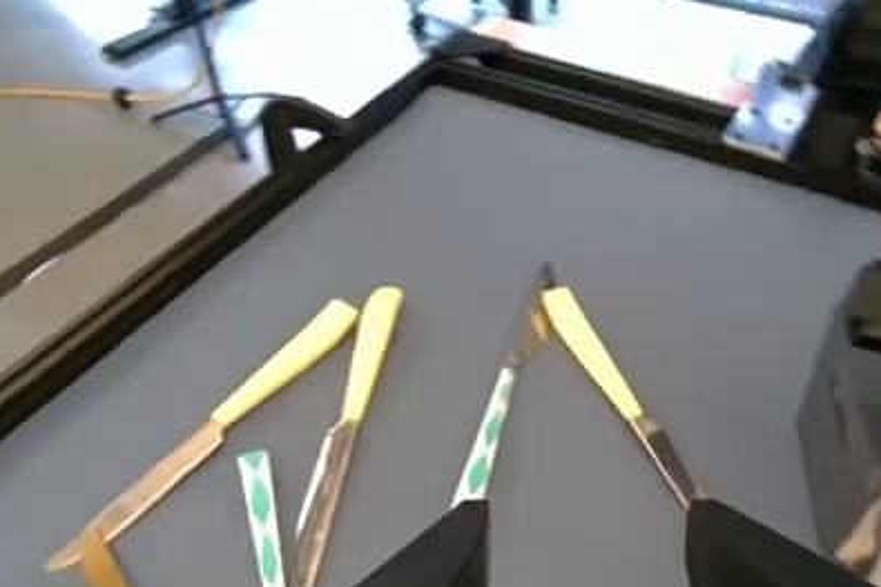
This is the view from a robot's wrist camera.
the loose utensils located at (357, 407) left or right of hand: left
the loose utensils located at (357, 407) depth (millimeters): 419
